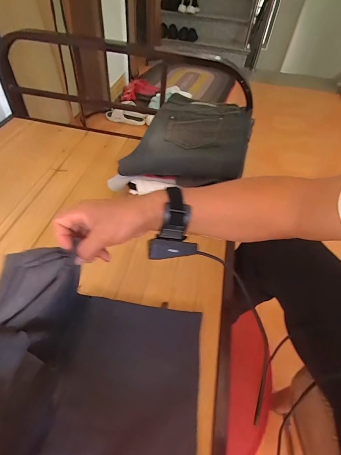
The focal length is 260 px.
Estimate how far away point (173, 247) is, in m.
0.358
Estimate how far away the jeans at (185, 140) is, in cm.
61.6
